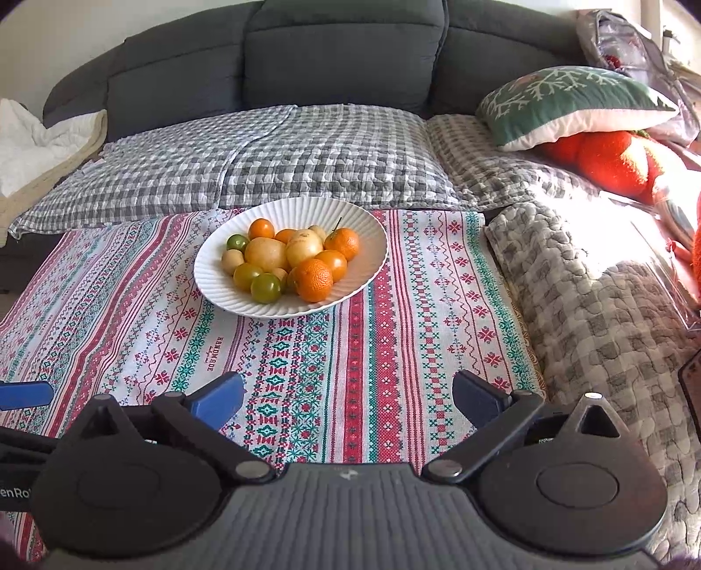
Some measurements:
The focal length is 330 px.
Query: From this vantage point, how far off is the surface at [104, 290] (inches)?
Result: 14.3 in
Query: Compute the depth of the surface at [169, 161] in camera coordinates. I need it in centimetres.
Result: 51.0 cm
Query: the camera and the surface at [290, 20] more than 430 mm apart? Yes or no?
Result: yes
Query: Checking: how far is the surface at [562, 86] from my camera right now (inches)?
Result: 14.0 in
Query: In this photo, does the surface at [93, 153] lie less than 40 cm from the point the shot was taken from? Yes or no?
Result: no
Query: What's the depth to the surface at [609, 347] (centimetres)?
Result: 20.7 cm
